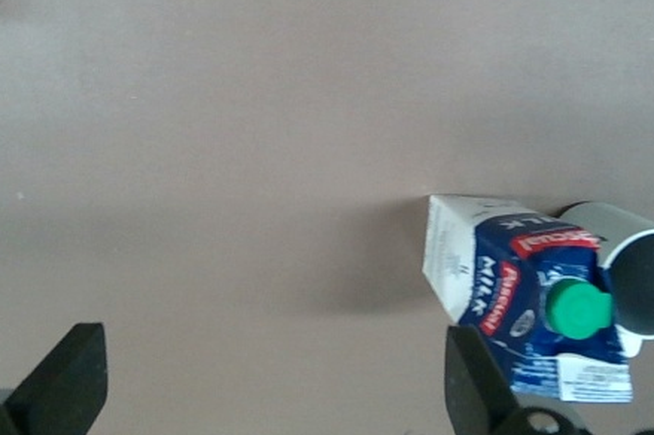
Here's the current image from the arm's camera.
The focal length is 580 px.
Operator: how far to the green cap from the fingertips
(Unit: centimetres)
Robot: Approximately 21.0 centimetres.
